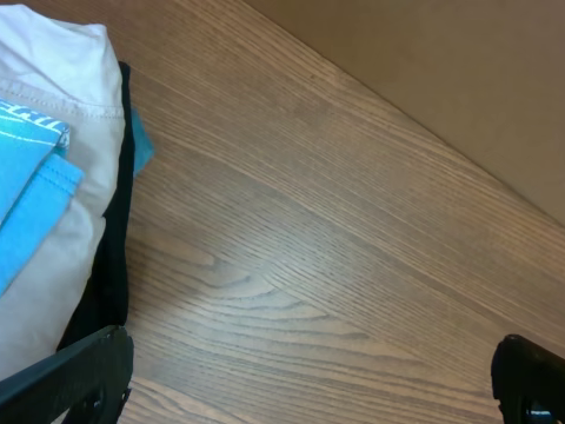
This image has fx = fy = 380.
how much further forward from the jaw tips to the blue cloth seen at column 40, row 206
about 4.7 inches
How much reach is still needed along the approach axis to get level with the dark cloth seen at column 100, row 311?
about 5.9 inches
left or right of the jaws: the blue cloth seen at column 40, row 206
left
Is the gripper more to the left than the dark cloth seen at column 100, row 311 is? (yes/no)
no
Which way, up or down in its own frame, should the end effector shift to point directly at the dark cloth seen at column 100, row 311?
down
